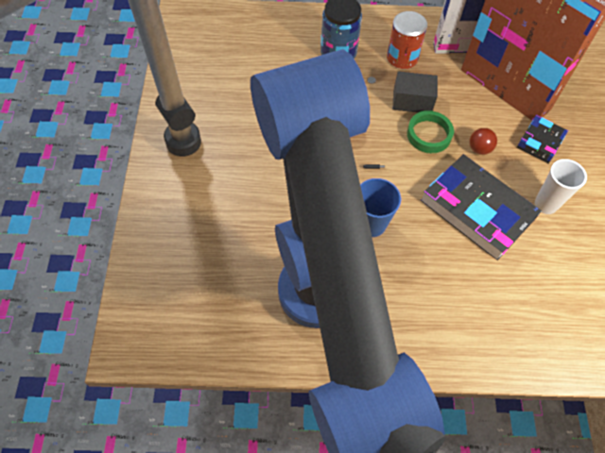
Of the spot at pixel (320, 200) and the can near (406, 40), the one nearer the lens is the spot at pixel (320, 200).
The spot at pixel (303, 323) appears at a camera distance of 1.06 m.
The distance of the ball near (483, 141) from the jar near (340, 26) is about 0.39 m.
Straight-line distance, the can near (406, 40) to the spot at pixel (376, 224): 0.45 m.
From the lens, the ball near (483, 141) is about 1.22 m away.
The jar near (340, 26) is at a depth of 1.28 m.
The camera is separated from the spot at pixel (406, 349) by 1.06 m.
